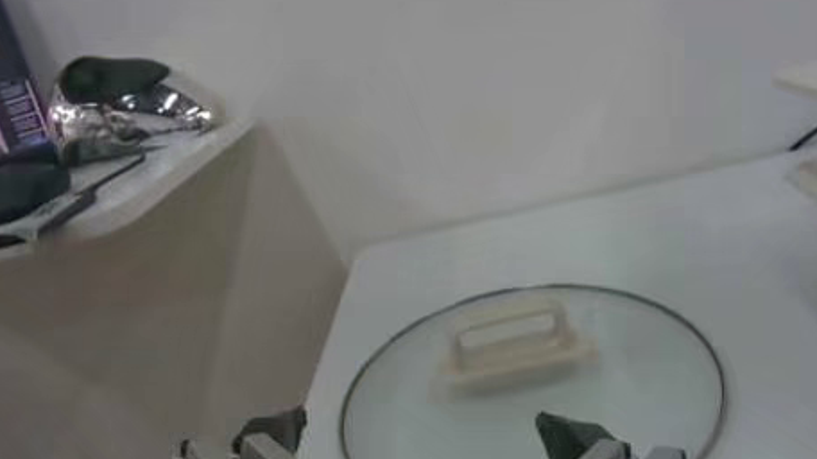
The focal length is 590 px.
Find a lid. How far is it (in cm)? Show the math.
Pixel: (586, 354)
Opposite edges: (355, 381), (722, 381)
Size in the image = 722 − 355 = 367 px
Actual size ≈ 28.3 cm
Depth = focal length × actual size / size in the image = 590 × 28.3 / 367 = 45.5 cm
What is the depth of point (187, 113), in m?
0.658
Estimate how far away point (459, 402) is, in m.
0.452
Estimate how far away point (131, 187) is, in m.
0.486
